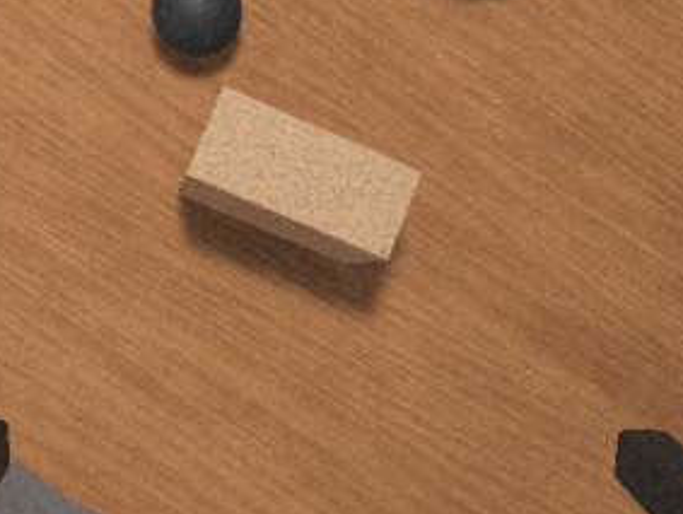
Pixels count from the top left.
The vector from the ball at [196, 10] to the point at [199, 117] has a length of 2.8 inches.
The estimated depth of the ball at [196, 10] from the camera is 17.8 inches.
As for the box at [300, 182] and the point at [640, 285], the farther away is the point at [640, 285].
